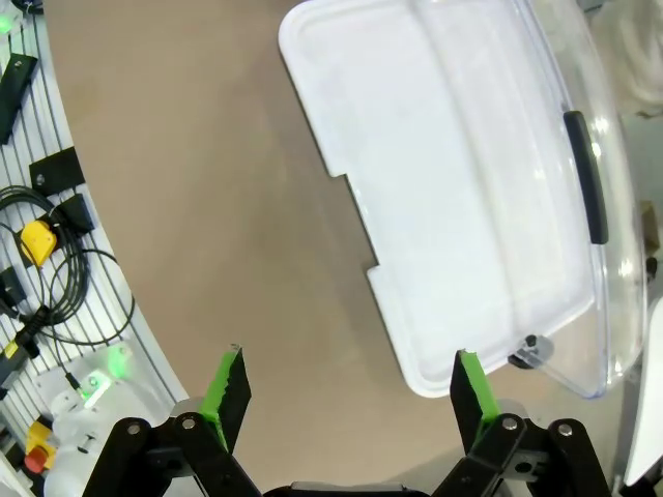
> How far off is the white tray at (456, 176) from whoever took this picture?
39.2 cm
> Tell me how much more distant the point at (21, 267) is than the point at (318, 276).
6.5 cm
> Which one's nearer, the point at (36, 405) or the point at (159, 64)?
The point at (159, 64)
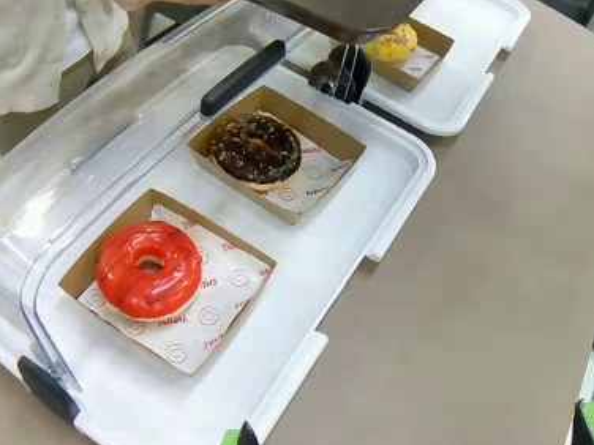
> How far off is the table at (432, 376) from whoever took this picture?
49.6 cm
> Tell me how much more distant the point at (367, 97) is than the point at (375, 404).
20.6 cm
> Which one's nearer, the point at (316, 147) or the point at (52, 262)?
The point at (52, 262)
